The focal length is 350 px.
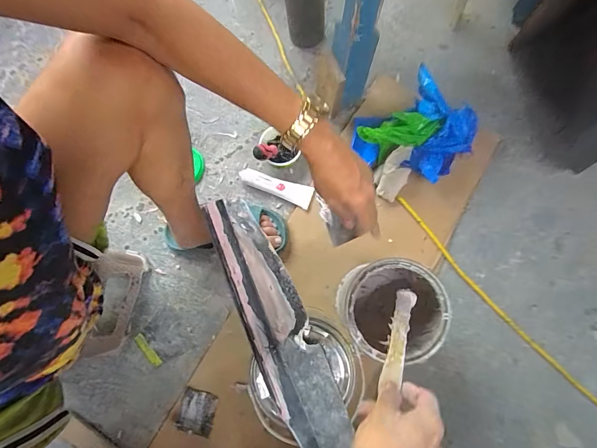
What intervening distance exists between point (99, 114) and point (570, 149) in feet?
2.75

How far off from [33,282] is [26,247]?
0.115 feet

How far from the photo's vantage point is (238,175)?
80.6 cm

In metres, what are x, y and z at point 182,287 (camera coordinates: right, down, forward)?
(-0.254, 0.139, 0.757)

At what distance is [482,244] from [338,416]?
19.29 inches

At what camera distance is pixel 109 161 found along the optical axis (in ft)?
1.25

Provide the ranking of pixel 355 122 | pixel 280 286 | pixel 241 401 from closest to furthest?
pixel 280 286 < pixel 241 401 < pixel 355 122

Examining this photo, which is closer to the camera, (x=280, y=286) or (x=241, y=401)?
(x=280, y=286)

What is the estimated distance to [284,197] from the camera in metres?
0.77

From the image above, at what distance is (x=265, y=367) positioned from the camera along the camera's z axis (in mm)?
485

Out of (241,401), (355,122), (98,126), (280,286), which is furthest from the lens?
(355,122)

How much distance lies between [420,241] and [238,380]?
19.09 inches

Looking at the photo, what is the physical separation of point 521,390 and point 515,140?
0.54 m

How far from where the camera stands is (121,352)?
734 millimetres

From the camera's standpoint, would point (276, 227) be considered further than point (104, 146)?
Yes

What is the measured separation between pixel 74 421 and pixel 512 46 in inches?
50.96

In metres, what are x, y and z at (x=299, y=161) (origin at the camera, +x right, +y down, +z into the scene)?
(0.003, -0.146, 0.804)

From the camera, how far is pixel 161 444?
687 millimetres

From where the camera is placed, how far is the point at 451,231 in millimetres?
765

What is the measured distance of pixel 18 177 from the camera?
0.845 feet

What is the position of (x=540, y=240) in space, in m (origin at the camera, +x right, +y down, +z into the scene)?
(0.529, 0.035, 0.755)

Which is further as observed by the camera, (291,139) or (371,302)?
(371,302)

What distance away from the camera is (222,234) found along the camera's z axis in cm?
50.0
